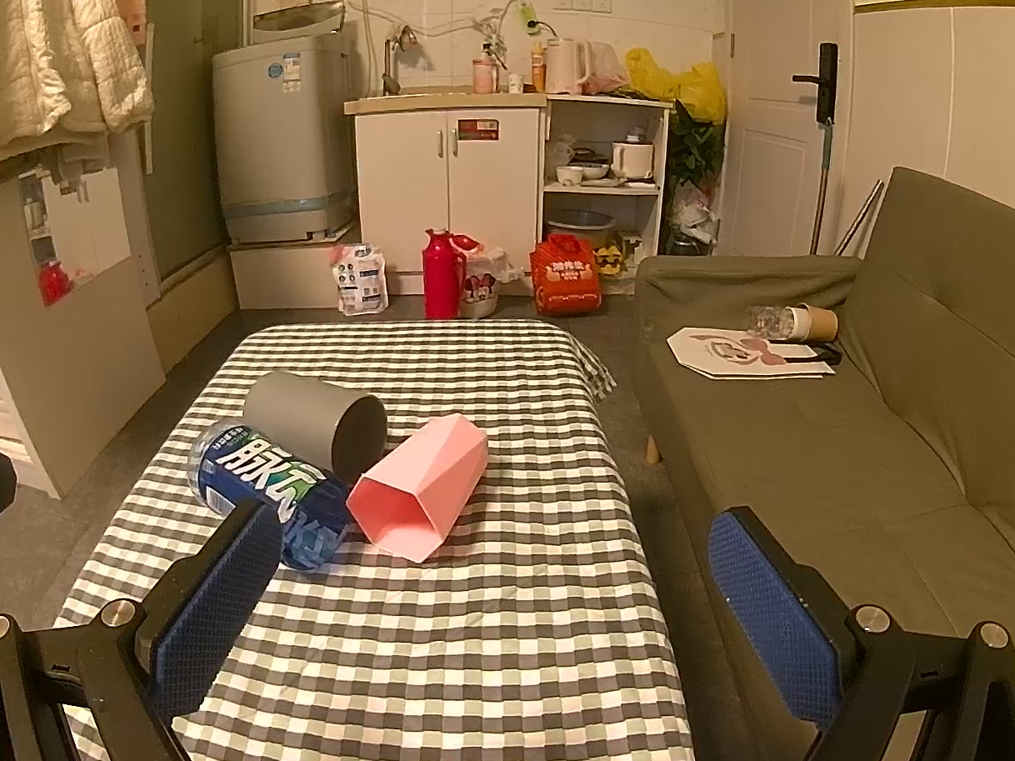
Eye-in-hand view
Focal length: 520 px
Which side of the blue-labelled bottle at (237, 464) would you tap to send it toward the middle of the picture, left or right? left
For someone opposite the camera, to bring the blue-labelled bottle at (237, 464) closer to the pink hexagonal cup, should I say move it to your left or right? left
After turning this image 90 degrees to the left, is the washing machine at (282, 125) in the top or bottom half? bottom
